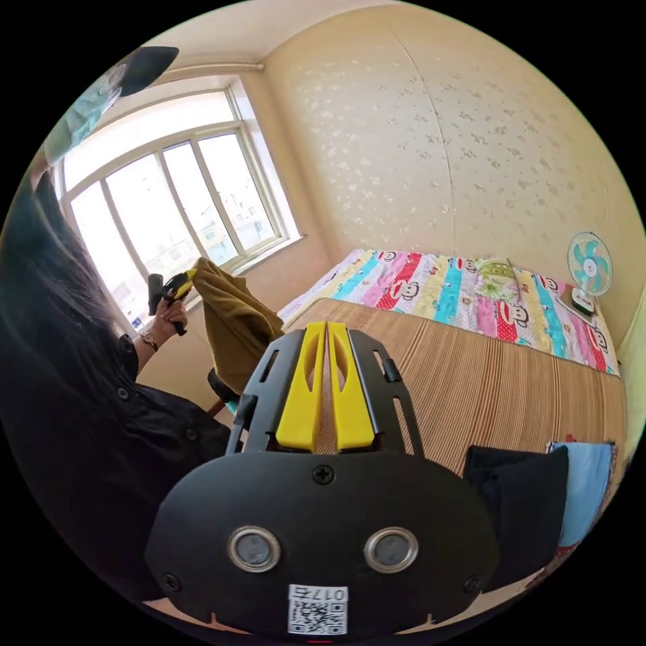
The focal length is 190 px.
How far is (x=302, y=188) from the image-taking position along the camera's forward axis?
1710 millimetres

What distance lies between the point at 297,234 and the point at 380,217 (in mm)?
884

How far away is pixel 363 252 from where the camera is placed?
1.779 m

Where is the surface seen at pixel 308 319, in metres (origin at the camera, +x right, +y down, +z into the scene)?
(-0.103, -0.063, 1.178)

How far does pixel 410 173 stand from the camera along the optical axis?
1.054 metres

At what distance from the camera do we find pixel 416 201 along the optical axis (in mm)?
1182

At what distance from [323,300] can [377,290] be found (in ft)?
1.246

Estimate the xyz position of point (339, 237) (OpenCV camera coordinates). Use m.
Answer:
(0.162, -1.024, 1.933)

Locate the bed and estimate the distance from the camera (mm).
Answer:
(471, 377), 583 mm

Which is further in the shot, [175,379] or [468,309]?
[175,379]

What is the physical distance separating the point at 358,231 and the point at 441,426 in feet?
5.923

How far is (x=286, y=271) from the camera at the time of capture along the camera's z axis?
1869 mm

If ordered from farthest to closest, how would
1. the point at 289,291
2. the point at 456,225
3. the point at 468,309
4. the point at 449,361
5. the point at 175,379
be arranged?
1. the point at 289,291
2. the point at 175,379
3. the point at 456,225
4. the point at 468,309
5. the point at 449,361

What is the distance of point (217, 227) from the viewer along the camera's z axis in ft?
4.742

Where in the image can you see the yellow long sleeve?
[232, 323]

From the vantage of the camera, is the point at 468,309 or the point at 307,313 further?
the point at 307,313

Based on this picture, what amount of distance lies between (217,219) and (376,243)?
1.550 metres

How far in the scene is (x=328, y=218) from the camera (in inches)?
72.86

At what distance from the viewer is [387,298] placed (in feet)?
3.678
